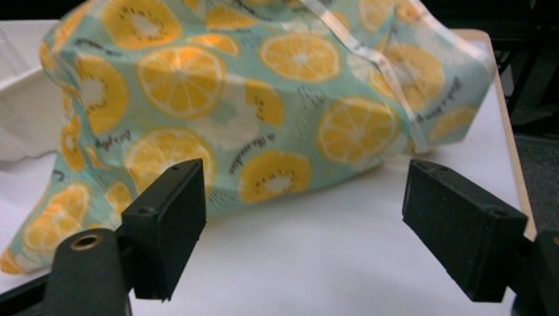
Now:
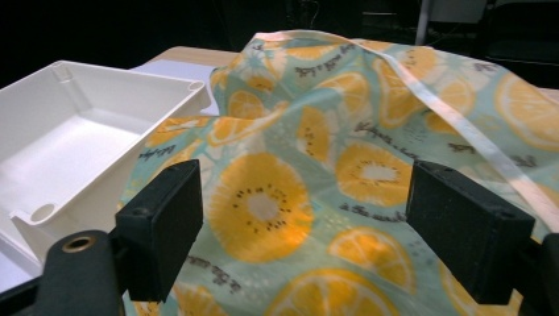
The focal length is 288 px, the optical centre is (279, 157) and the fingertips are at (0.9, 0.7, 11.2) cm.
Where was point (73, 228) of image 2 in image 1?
[11, 117]
